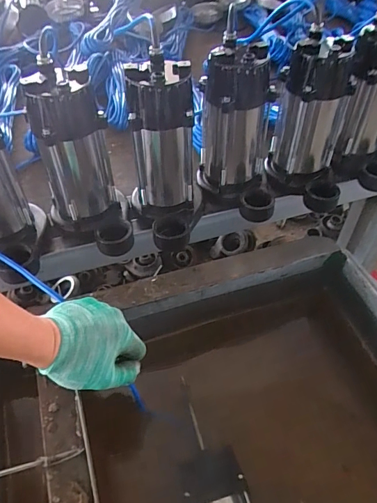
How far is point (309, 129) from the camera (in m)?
0.56
